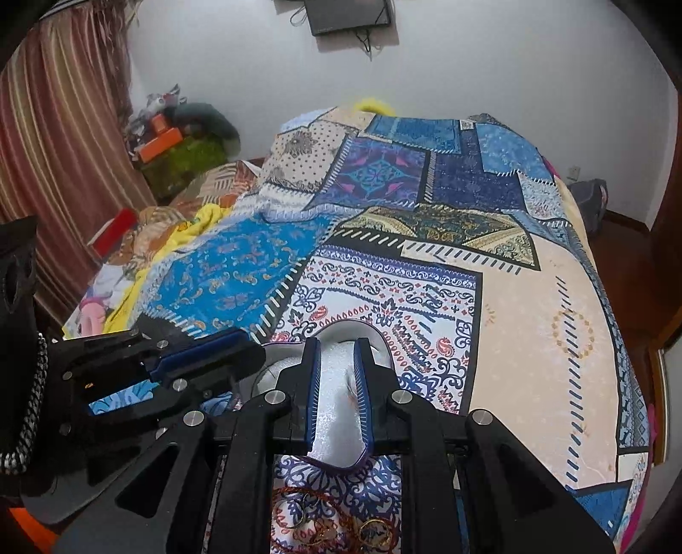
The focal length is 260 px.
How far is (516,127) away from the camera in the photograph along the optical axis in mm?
941

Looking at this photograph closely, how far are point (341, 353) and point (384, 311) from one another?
0.064 meters

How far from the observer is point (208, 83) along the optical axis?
1.231 m

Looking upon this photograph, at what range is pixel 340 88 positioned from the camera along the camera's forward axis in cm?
112.6

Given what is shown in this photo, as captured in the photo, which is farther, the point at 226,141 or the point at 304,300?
the point at 226,141

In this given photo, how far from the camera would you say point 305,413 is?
0.244 ft

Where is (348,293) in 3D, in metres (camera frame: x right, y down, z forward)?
(0.014, 0.010, 0.233)

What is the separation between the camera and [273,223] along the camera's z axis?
436mm

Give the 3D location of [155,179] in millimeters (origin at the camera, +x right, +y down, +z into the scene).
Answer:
(-1171, -682, 1364)

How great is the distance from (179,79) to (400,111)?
155.6 centimetres

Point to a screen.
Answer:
[353,16]

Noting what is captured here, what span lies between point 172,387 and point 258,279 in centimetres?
20.7

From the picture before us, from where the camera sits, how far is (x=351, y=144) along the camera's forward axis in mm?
562

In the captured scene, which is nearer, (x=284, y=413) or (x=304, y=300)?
(x=284, y=413)

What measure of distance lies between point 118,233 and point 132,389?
3.654ft

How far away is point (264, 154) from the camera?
158.1 centimetres

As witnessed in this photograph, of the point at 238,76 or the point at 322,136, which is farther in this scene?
the point at 238,76

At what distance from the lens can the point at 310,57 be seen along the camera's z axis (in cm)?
101.5
